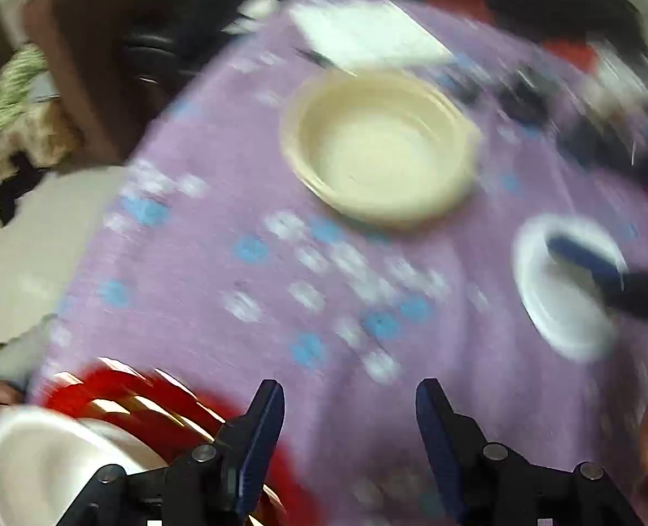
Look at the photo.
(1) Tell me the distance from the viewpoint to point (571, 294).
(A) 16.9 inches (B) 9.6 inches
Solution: B
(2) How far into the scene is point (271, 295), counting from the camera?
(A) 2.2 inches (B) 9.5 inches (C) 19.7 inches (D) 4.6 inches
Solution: B
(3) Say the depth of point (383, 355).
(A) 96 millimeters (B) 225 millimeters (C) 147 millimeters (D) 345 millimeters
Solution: B
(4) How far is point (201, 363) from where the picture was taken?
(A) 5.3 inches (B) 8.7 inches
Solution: B
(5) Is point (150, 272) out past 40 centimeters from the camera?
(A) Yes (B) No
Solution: B
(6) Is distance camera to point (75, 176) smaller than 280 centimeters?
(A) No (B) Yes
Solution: B
